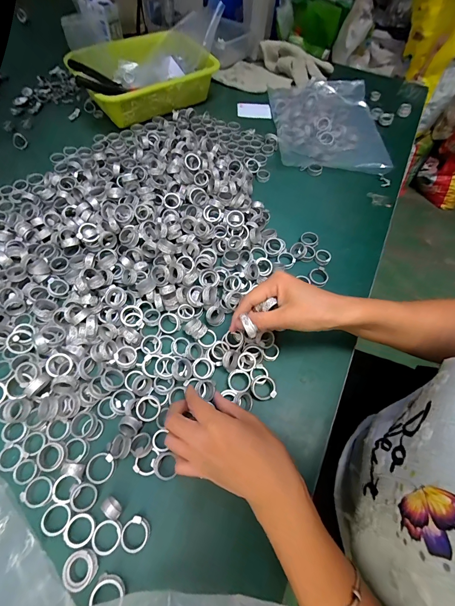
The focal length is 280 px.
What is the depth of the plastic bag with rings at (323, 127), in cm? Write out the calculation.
Endpoints: (269, 92), (391, 169)
Physical size ≈ 30.6 cm
Size in the image = sqrt((391 - 269)^2 + (169 - 92)^2) = 144 px
Depth = focal length * physical size / size in the image = 280 * 30.6 / 144 = 59.5 cm
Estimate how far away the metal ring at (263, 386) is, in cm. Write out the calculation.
Endpoints: (250, 388), (275, 388)
Physical size ≈ 3.0 cm
Size in the image = 275 - 250 = 25 px
Depth = focal length * physical size / size in the image = 280 * 3.0 / 25 = 33.6 cm
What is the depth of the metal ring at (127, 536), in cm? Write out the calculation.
Endpoints: (135, 515), (135, 553)
Physical size ≈ 3.6 cm
Size in the image = 553 - 515 = 38 px
Depth = focal length * physical size / size in the image = 280 * 3.6 / 38 = 26.5 cm
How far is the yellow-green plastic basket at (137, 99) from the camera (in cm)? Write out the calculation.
Endpoints: (88, 94), (214, 56)
Physical size ≈ 27.8 cm
Size in the image = sqrt((214 - 88)^2 + (94 - 56)^2) = 132 px
Depth = focal length * physical size / size in the image = 280 * 27.8 / 132 = 59.0 cm
